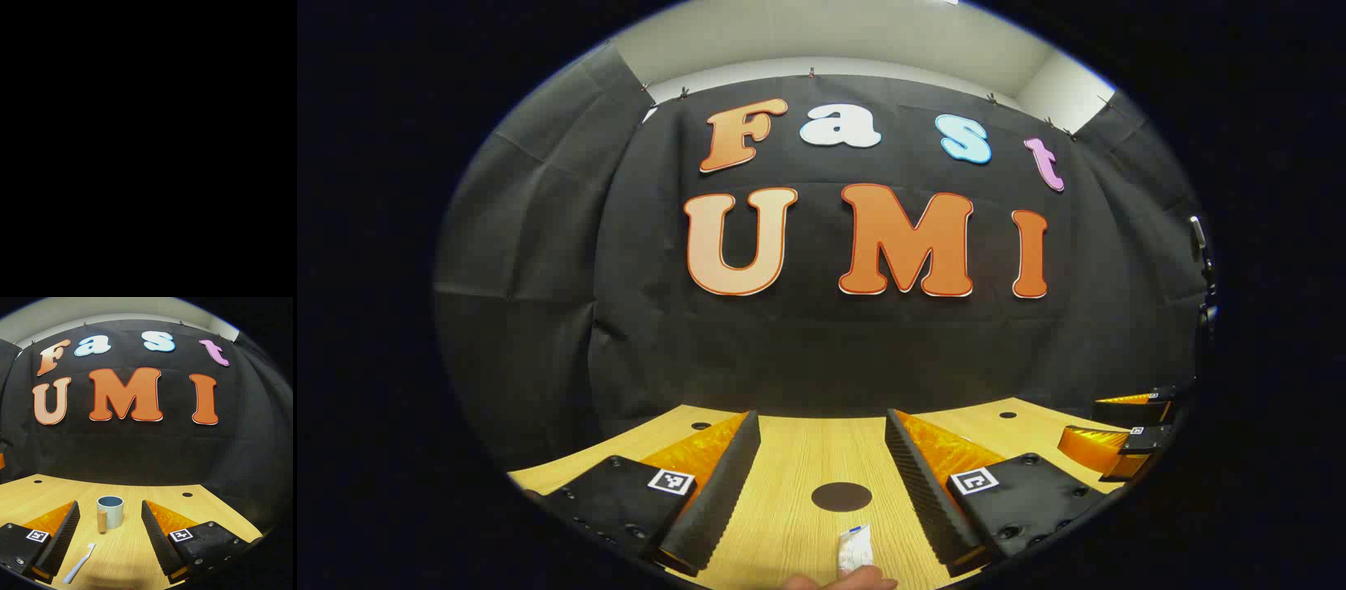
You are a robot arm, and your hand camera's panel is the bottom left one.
Say whether the cup seen at (110, 512) is located less than 20 centimeters from the camera that shot this. Answer yes or no.
No
From where the camera stands, is the spot at pixel (150, 409) or the spot at pixel (119, 537) closer?
The spot at pixel (119, 537)
camera to the spot at pixel (120, 415) longer than camera to the spot at pixel (70, 493)? Answer yes or no.
Yes
Looking at this photo, what's the depth of the spot at pixel (80, 494)? [centimetres]
45.0 centimeters
The spot at pixel (198, 391) — depth? [centimetres]
56.1 centimeters
From the camera, how far is the spot at pixel (61, 381)? [centimetres]
50.5 centimeters
Length of the straight line joining the spot at pixel (70, 493) and the cup seen at (110, 512)? [centimetres]
29.7 centimeters
